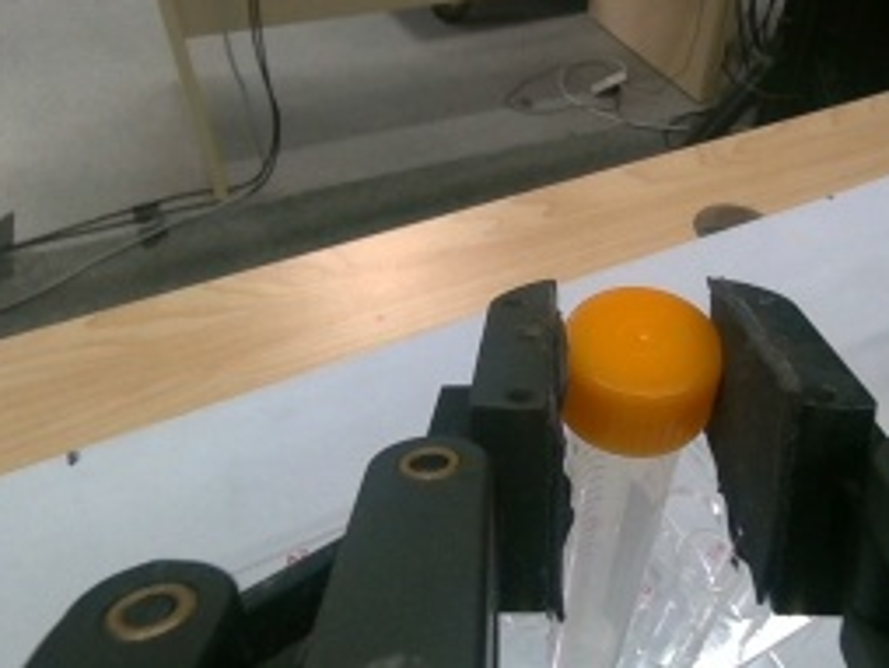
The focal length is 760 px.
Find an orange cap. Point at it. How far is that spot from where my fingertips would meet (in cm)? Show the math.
Where the fingertips would meet: at (623, 349), depth ≈ 11.2 cm
Orange cap: at (642, 337), depth ≈ 9.1 cm
Forward = object depth - fingertip depth = 9.1 - 11.2 = -2.1 cm
Right of the fingertips ≈ 0.1 cm
Down from the fingertips ≈ -0.2 cm
Total distance = sqrt(forward^2 + right^2 + down^2) = sqrt((-2.1)^2 + 0.1^2 + (-0.2)^2) = 2.1 cm
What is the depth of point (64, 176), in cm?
156.8
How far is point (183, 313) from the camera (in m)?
0.374
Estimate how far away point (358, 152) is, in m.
1.687
